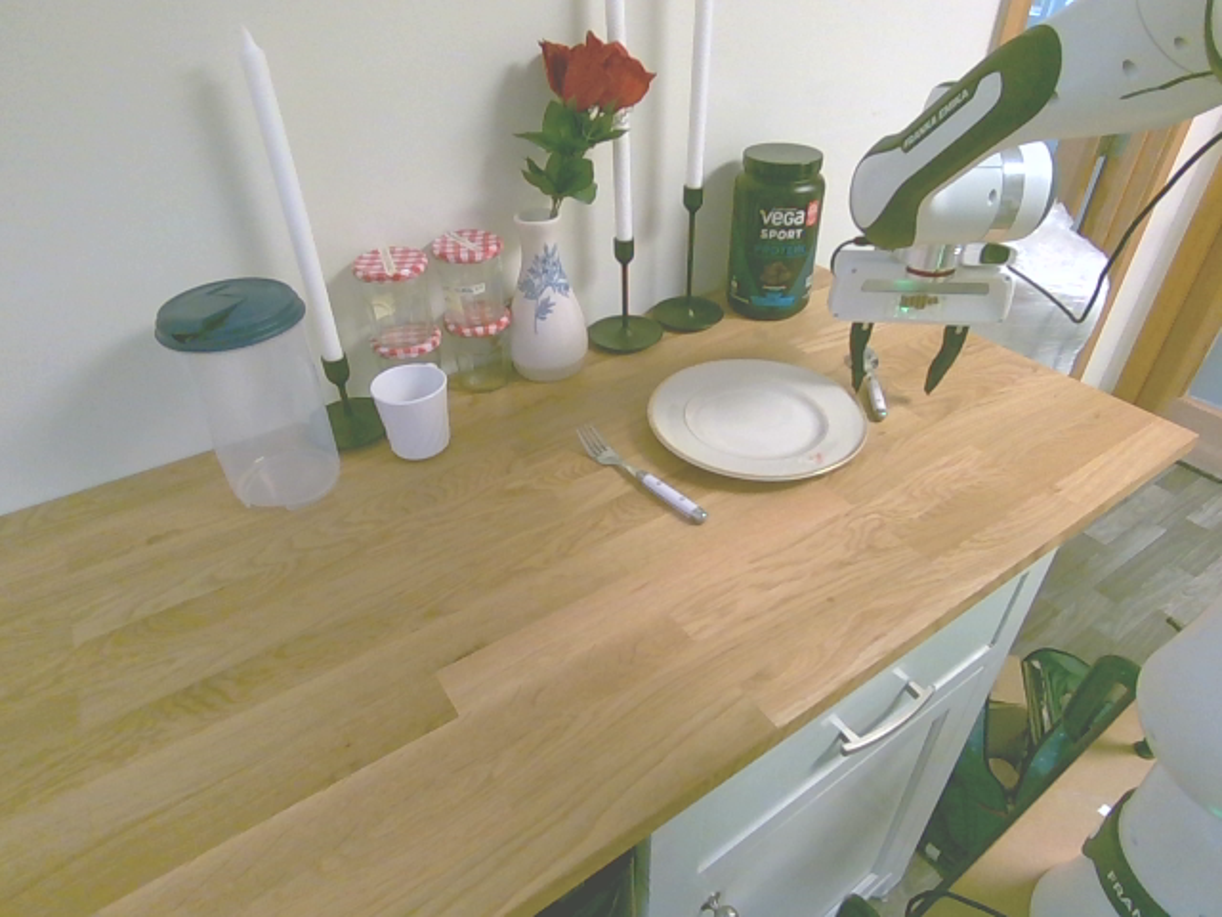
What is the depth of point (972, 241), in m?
0.692
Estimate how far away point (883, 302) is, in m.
0.846
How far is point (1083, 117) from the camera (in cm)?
49.5
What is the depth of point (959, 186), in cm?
65.0
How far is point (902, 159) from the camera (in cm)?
62.7
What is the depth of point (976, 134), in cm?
54.3
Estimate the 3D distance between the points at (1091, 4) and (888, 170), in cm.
18.8
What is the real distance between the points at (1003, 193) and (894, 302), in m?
0.201
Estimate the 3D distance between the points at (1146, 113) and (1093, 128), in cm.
3.3
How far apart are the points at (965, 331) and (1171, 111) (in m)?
0.404
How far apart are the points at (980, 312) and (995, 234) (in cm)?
17.8
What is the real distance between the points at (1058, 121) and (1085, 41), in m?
0.049
